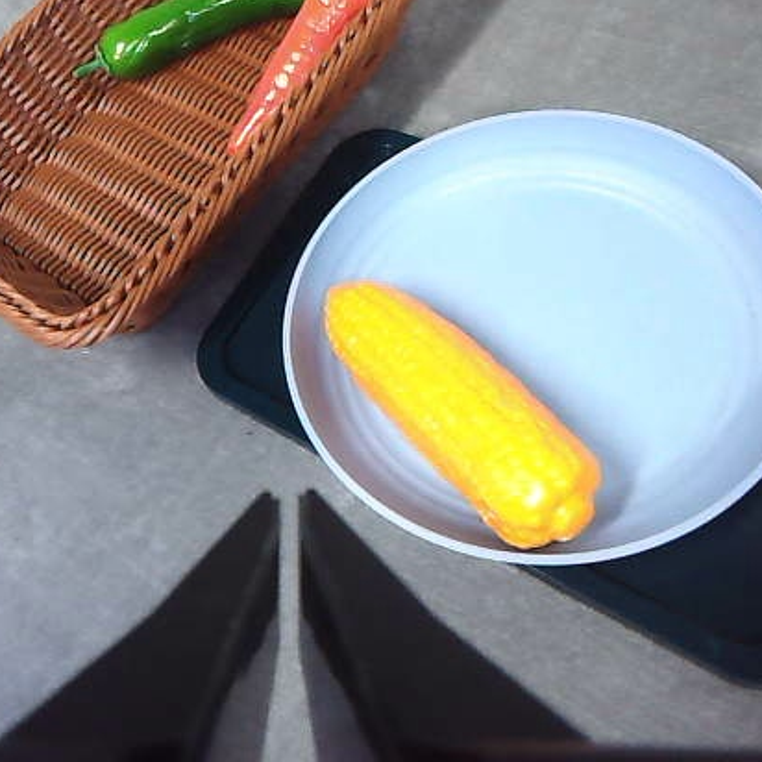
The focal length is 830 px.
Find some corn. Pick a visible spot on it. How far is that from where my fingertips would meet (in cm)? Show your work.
Where the fingertips would meet: at (291, 516), depth ~ 12.3 cm
Corn: at (463, 411), depth ~ 29.6 cm
Ahead = object depth - fingertip depth = 29.6 - 12.3 = 17.3 cm
Right of the fingertips ~ 6.2 cm
Down from the fingertips ~ 0.4 cm
Total distance = sqrt(ahead**2 + right**2 + down**2) = sqrt(17.3**2 + 6.2**2 + 0.4**2) = 18.4 cm
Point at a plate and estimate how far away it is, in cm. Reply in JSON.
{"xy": [714, 226], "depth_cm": 33.6}
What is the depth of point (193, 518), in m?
0.354
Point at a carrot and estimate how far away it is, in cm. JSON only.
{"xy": [319, 23], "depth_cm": 40.8}
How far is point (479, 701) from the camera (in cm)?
6.9
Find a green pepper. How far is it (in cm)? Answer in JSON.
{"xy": [195, 23], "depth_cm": 47.2}
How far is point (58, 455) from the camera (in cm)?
38.8
